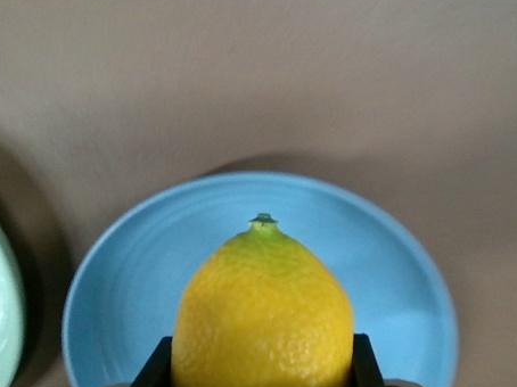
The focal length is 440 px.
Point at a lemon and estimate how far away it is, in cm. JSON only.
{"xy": [262, 337], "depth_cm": 11.9}
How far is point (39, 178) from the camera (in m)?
0.22
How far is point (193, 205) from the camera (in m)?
0.21
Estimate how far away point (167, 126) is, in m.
0.21
